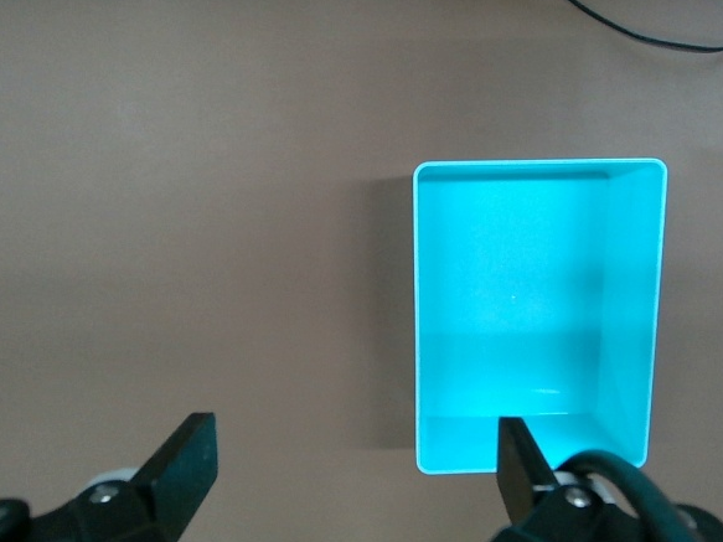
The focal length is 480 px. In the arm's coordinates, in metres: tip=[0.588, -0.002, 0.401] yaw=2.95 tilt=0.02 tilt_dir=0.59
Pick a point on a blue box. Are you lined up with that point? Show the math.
Blue box: pixel (540, 252)
Spot straight below the gripper: (383, 258)
Gap right in the image ≈ 0.183 m
Gap up in the image ≈ 0.005 m
Image right, in the arm's axes = (cos(yaw), sin(yaw)) = (cos(2.95), sin(2.95)) = (-0.982, 0.190)
Image up, in the arm's axes = (-sin(yaw), cos(yaw)) = (-0.190, -0.982)
Move = gap right × image right + gap up × image up = 0.183 × (-0.982, 0.190) + 0.005 × (-0.190, -0.982) = (-0.181, 0.030) m
Goal = tip + move = (0.588, -0.002) + (-0.181, 0.030) = (0.407, 0.028) m
Length of the move = √((-0.181)² + 0.030²) = 0.183 m
Lined up (within 0.02 m)? 0.183 ≥ 0.02, so no
